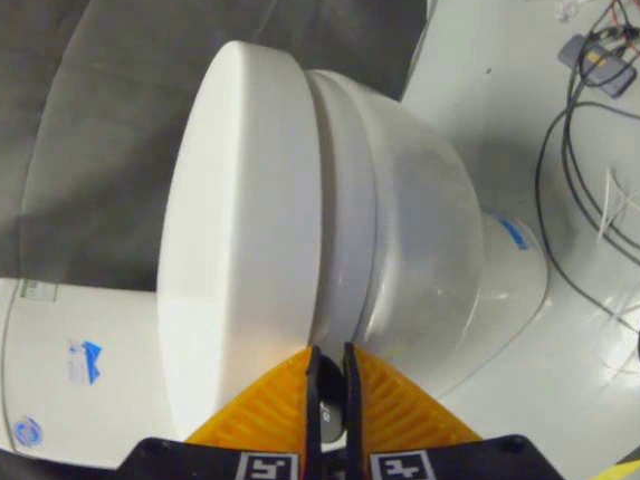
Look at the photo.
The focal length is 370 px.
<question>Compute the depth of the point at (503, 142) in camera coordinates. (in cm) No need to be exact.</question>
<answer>47 centimetres</answer>
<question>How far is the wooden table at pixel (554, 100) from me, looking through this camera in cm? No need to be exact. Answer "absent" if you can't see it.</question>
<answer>absent</answer>
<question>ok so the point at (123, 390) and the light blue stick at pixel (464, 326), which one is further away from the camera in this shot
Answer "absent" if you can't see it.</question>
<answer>absent</answer>
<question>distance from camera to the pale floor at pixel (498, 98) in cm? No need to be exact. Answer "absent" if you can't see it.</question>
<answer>48 centimetres</answer>
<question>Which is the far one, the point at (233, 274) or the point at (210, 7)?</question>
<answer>The point at (210, 7)</answer>
